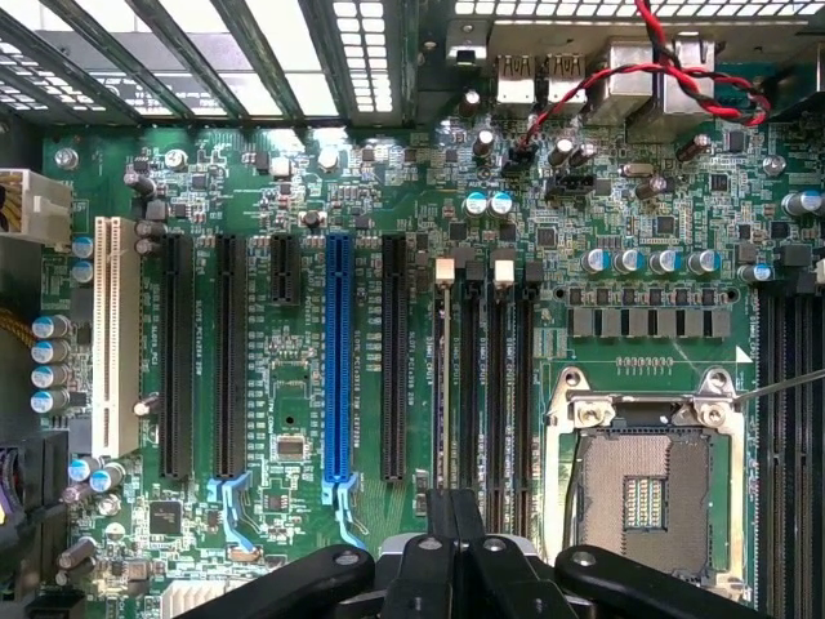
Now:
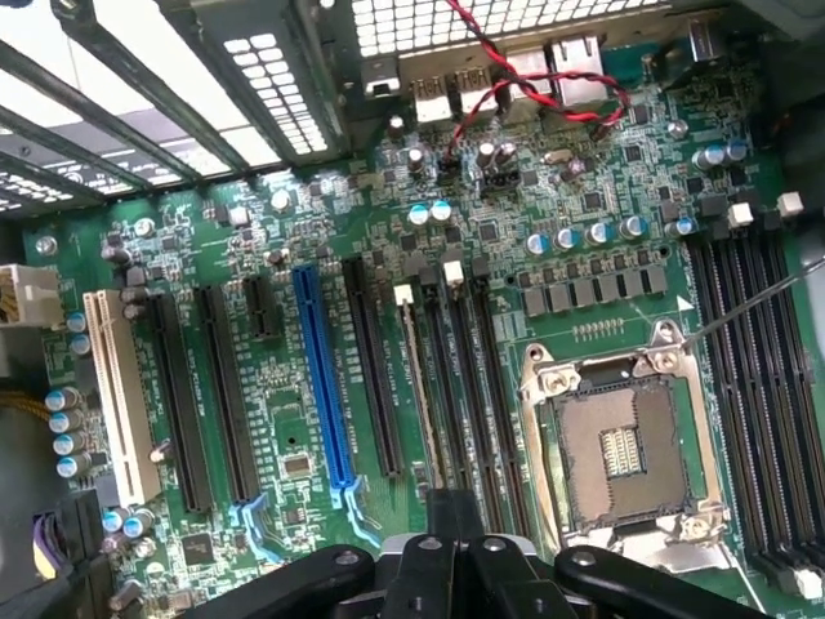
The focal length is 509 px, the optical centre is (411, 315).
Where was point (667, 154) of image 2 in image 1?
[755, 190]
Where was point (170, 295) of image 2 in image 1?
[190, 238]
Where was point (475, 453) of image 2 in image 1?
[485, 472]
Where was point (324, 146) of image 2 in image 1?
[389, 108]
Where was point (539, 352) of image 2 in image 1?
[576, 377]
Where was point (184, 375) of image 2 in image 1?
[188, 327]
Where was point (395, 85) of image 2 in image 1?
[481, 55]
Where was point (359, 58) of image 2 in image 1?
[451, 15]
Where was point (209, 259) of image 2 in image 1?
[239, 207]
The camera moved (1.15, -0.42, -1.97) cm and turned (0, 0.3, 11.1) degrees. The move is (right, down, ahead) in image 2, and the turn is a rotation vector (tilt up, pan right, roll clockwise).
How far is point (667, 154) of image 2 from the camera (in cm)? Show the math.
Match in image 1: (755, 190)
Lens distortion: small
Corrected for the turn = (755, 190) rotated by (0, -0.3, -11.1) degrees = (721, 127)
Parallax in x = 721 - 667 = 54 px
Pixels from centre = 721 - 411 = 310 px
Depth = (focal length * move right - pixels from centre * move ahead) / parallax = (509 * 1.15 - 310 * (-1.97)) / 54 = (585.35 - (-610.7)) / 54 = 1196.05 / 54 = 22.1 cm
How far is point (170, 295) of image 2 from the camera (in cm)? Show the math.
Match in image 1: (190, 238)
Lens distortion: small
Corrected for the turn = (190, 238) rotated by (0, -0.3, -11.1) degrees = (176, 282)
Parallax in y = 282 - 295 = -13 px
Pixels from centre = 282 - 315 = -33 px
Depth = (focal length * move down - pixels from centre * move ahead) / parallax = (509 * (-0.42) - (-33) * (-1.97)) / (-13) = (-213.78 - 65.01) / (-13) = -278.79 / (-13) = 21.4 cm
